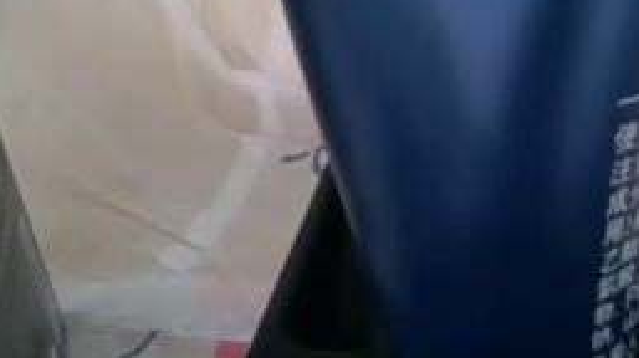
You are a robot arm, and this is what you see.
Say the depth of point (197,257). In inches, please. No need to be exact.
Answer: 8 inches
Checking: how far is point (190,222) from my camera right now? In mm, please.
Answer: 215 millimeters
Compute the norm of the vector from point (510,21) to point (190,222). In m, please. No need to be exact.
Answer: 0.17 meters
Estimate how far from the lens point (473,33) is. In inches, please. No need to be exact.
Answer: 2 inches
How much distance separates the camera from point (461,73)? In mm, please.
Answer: 52 millimeters
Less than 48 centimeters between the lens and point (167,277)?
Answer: yes
